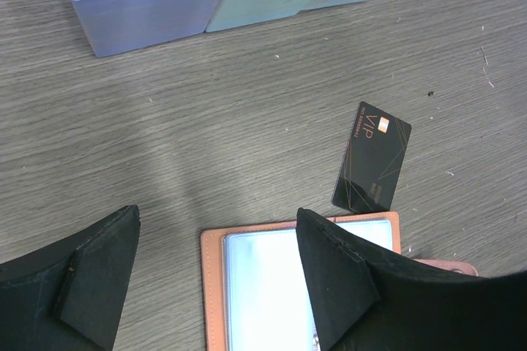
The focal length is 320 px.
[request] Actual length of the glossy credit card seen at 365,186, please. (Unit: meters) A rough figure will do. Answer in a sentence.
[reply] Measured along its longest side, the glossy credit card seen at 365,186 is about 0.09m.
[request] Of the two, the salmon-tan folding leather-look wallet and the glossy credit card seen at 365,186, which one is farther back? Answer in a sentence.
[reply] Of the salmon-tan folding leather-look wallet and the glossy credit card seen at 365,186, the one with the larger depth is the glossy credit card.
